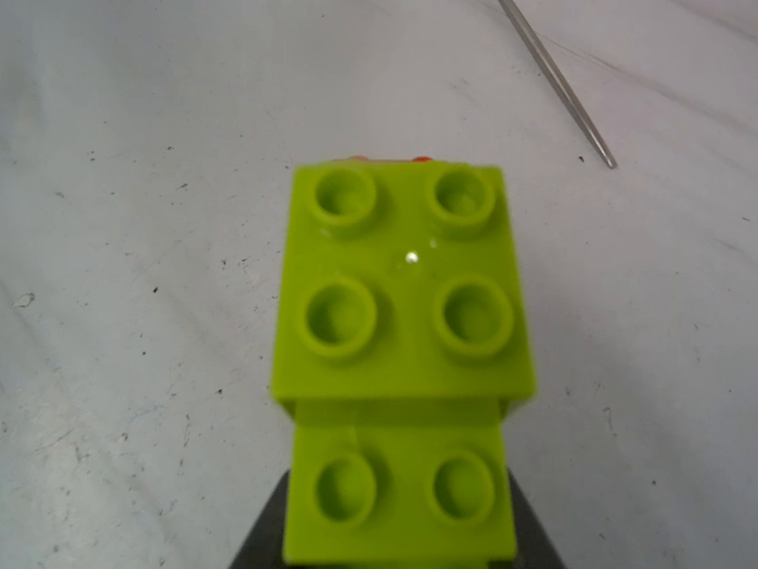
1. Measure the width of the square lime-green brick at (400, 317) from the image.
3.4 cm
2. So how far away from us is the square lime-green brick at (400, 317) in this picture?
6.3 cm
